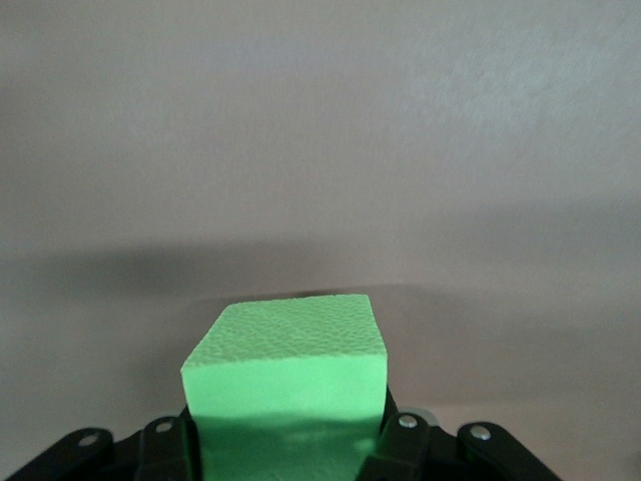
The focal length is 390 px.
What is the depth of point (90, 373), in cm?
22.9
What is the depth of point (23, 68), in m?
0.200
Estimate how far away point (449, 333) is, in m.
0.210
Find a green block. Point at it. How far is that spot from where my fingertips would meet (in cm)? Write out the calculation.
Where the fingertips would meet: at (297, 383), depth ≈ 16.4 cm
Green block: at (285, 378), depth ≈ 10.9 cm
Ahead = object depth - fingertip depth = 10.9 - 16.4 = -5.5 cm
Right of the fingertips ≈ 0.0 cm
Down from the fingertips ≈ -2.1 cm
Straight-line distance = √(ahead² + right² + down²) = √((-5.5)² + 0.0² + (-2.1)²) = 5.9 cm
